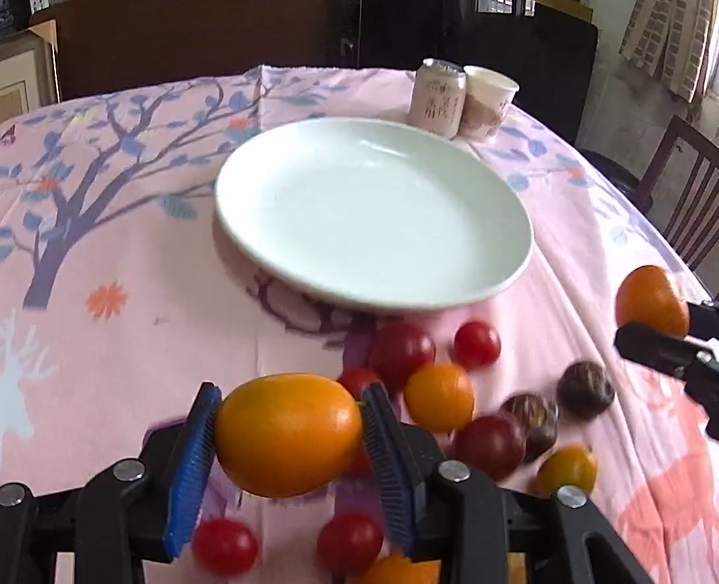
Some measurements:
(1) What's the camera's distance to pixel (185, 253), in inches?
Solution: 10.9 in
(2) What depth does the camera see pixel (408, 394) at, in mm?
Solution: 191 mm
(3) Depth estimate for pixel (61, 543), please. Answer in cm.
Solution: 5.0 cm
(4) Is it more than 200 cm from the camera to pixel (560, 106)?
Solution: no
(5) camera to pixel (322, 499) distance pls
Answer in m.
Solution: 0.183 m
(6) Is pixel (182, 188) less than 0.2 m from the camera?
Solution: no
